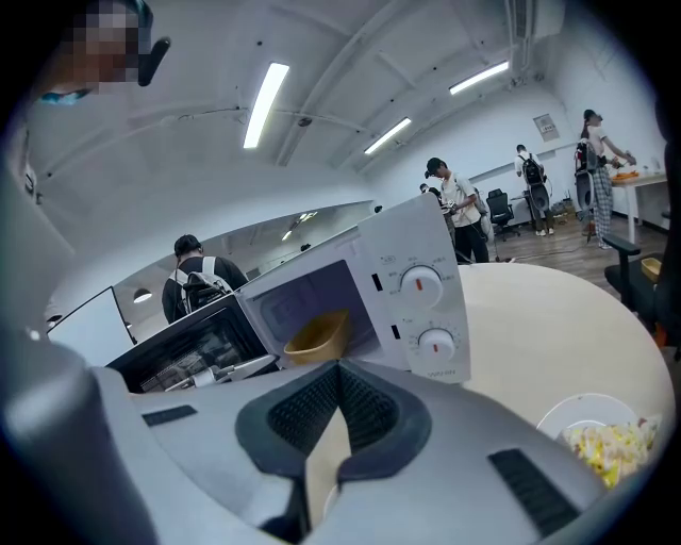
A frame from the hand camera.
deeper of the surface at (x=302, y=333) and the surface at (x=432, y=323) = The surface at (x=302, y=333)
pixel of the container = (x=317, y=334)
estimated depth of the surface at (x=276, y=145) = 2.44 meters
